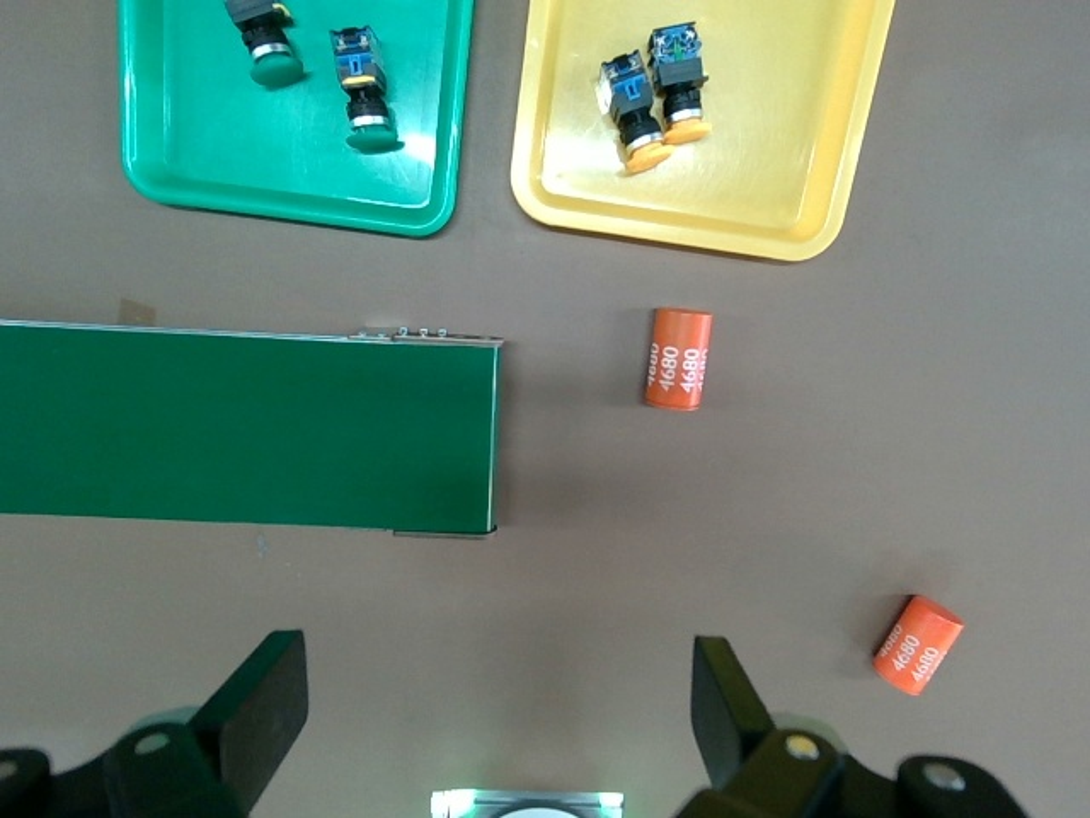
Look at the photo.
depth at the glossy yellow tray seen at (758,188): 54.0 centimetres
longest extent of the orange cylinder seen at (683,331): 8.0 centimetres
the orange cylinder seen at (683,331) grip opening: 4.5 centimetres
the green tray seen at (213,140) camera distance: 51.7 centimetres
